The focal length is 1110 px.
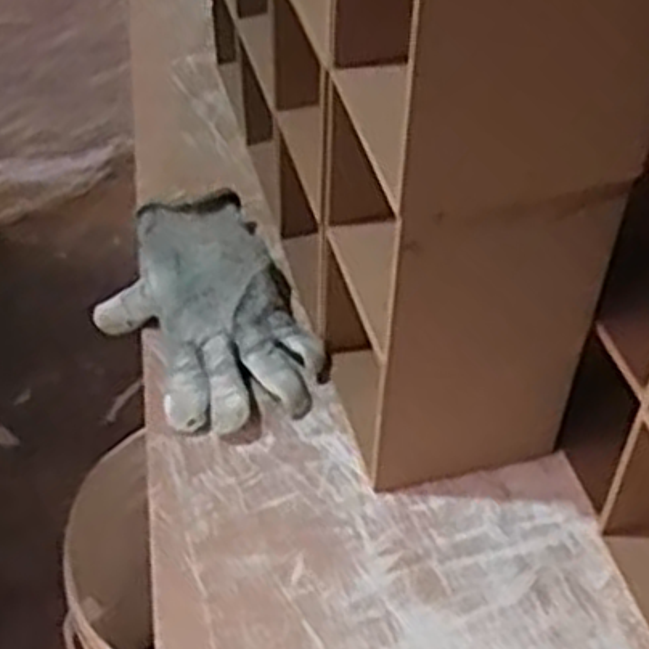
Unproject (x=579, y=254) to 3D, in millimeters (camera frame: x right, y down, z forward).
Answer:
(118, -33, 533)

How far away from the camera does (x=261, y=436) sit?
26.26 inches

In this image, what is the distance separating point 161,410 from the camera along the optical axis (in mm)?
672

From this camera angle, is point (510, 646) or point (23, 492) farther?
point (23, 492)

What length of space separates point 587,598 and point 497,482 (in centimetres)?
8.4

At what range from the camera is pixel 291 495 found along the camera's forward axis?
0.639 meters

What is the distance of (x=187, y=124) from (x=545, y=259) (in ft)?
1.417

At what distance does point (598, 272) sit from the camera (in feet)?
1.785

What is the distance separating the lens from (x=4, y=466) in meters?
1.515

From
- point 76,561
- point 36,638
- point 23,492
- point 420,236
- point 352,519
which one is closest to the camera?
point 420,236

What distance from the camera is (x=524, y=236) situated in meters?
0.515

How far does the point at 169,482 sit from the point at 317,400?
10.5 cm

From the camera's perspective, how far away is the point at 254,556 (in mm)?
612

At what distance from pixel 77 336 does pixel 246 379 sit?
1.121m

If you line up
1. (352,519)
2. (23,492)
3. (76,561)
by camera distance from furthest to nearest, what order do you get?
(23,492)
(76,561)
(352,519)

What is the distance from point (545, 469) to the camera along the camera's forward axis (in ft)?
2.151

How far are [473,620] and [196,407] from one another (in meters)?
0.205

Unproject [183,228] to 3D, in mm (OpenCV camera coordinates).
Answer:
(-96, -65, 748)

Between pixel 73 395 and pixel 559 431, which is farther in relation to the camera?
pixel 73 395

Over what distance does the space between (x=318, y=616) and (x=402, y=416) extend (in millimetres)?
115

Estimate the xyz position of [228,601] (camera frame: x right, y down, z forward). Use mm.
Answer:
(-51, 149, 592)

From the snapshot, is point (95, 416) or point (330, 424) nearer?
point (330, 424)

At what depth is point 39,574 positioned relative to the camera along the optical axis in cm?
139.3
